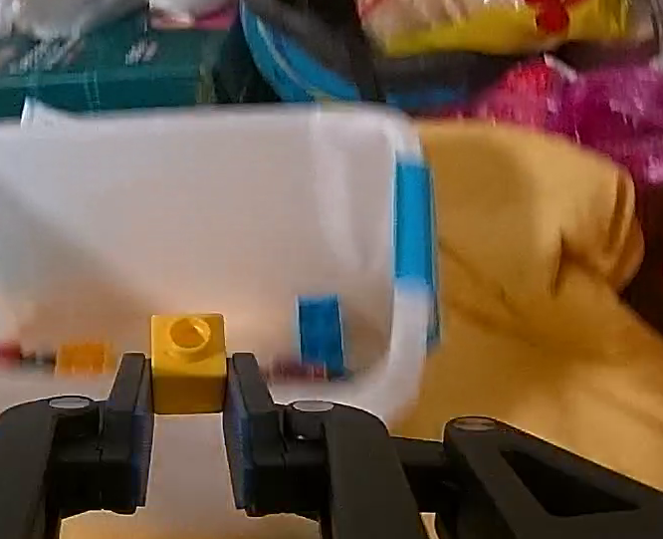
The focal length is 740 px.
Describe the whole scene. A black two-fingered gripper holds a small yellow toy brick in front of a white plastic bin with a blue clip on its side. A few colorful pieces lie inside the bin, which sits by a yellow-orange cloth. Behind it is a blurry clutter of colorful packages and other items.
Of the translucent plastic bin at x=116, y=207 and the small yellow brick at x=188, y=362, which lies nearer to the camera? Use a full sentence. The translucent plastic bin at x=116, y=207 and the small yellow brick at x=188, y=362 differ in depth, and the closer of them is the small yellow brick.
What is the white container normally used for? It is normally used for storing or carrying small items.
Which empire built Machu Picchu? The Inca Empire built Machu Picchu in the 15th century.
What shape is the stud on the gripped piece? Round, with a hollow center.
